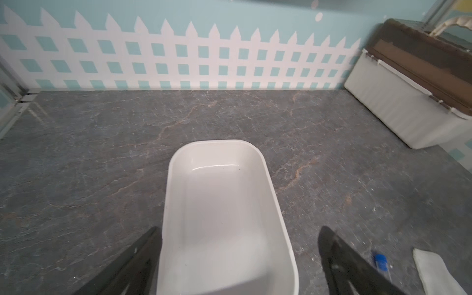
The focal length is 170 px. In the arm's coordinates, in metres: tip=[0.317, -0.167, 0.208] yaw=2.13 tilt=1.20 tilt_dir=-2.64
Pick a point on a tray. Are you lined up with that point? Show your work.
Tray: at (217, 143)
Spot straight below the gripper: (217, 274)
Offset right in the picture ≈ -0.018 m
Offset up in the picture ≈ 0.178 m
Picture right, in the arm's axes = (cos(yaw), sin(yaw)) = (cos(2.13), sin(2.13)) = (-0.531, 0.848)
Picture up, in the arm's axes = (-sin(yaw), cos(yaw)) = (-0.848, -0.531)
Move = offset right · picture right + offset up · picture up = -0.018 · (-0.531, 0.848) + 0.178 · (-0.848, -0.531) = (-0.141, -0.110) m
New position = tip + move = (0.317, -0.167) + (-0.141, -0.110) = (0.176, -0.277) m
Distance to move = √((-0.141)² + (-0.110)²) = 0.179 m
Lined up (within 0.02 m)? 0.179 ≥ 0.02, so no
